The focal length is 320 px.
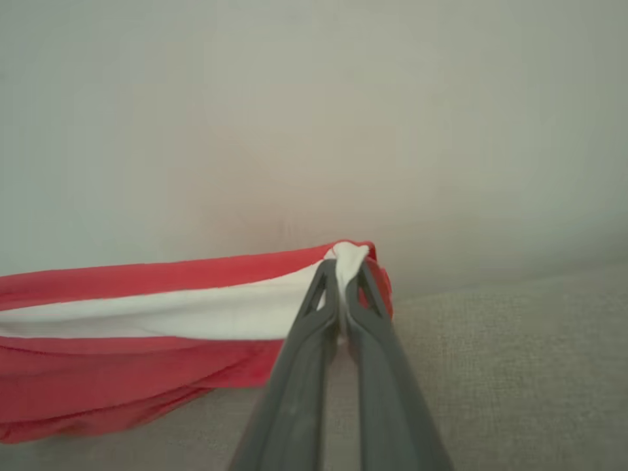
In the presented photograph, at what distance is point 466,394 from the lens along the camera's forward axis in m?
0.136

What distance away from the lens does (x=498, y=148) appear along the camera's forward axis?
0.282 m

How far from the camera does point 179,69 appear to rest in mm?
308

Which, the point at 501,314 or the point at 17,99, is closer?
the point at 501,314

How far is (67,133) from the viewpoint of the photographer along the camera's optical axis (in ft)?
1.219

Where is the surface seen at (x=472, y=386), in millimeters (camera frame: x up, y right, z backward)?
(-72, 75, -138)

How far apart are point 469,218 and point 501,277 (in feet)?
0.308

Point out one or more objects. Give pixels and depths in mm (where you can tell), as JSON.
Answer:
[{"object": "wall", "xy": [354, 98], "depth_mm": 288}, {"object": "garment", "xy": [99, 347]}]

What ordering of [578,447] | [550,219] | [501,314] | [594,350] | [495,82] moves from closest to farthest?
1. [578,447]
2. [594,350]
3. [501,314]
4. [495,82]
5. [550,219]

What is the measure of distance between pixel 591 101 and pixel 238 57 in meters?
0.302

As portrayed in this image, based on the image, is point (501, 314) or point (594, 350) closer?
point (594, 350)

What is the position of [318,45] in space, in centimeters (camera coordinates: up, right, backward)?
(15.5, 0.5, -27.3)

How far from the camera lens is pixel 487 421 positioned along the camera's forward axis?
0.122 meters

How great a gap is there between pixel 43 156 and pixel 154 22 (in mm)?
220

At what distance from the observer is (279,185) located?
1.157 feet

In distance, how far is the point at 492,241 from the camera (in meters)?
0.333

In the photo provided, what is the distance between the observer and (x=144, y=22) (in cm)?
29.3
